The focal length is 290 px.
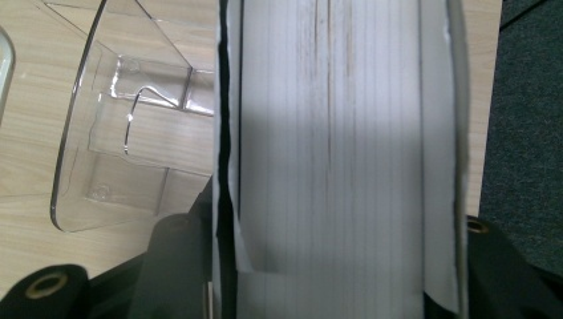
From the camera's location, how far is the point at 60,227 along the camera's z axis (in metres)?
0.149

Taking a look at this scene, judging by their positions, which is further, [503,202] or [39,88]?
[503,202]

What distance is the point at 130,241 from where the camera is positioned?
267 mm

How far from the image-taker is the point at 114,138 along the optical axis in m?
0.274

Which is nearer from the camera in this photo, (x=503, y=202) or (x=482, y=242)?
(x=482, y=242)

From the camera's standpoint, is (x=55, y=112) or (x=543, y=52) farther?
(x=543, y=52)

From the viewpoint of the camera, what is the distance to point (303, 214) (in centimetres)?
6.8

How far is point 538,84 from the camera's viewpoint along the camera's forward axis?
0.936 m

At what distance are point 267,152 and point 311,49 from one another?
0.026m

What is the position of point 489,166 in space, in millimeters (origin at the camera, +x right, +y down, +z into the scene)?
(680, 22, 930)

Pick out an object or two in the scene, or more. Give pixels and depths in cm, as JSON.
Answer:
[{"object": "page block", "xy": [332, 153], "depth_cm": 6.7}]

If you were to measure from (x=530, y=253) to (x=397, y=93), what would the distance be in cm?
116.3

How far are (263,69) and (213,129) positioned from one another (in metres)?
0.210

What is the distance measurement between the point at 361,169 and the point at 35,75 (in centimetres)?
35.0

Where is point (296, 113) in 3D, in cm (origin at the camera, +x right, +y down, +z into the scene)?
(0.4, -1.1, 6.8)

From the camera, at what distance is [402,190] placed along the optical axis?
2.57 inches

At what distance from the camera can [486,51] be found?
265 millimetres

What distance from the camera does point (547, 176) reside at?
916 mm
